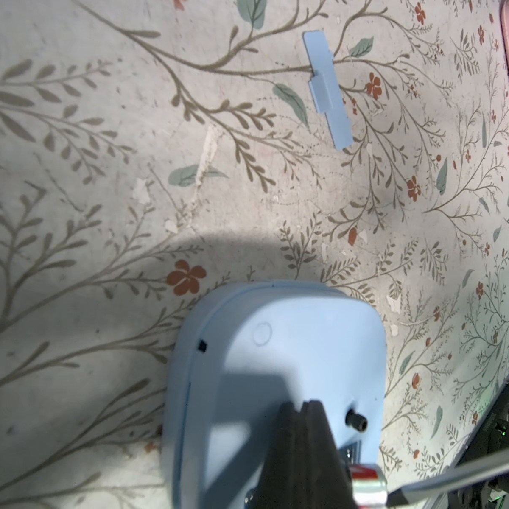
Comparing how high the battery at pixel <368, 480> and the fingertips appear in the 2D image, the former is lower.
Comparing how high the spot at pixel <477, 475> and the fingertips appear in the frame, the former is lower.
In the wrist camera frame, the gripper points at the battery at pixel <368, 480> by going down.
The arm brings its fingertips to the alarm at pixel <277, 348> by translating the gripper 0.2 in left, 0.9 in up and 0.2 in forward.
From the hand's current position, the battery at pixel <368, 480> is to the right.
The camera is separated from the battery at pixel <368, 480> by 3.8 in.
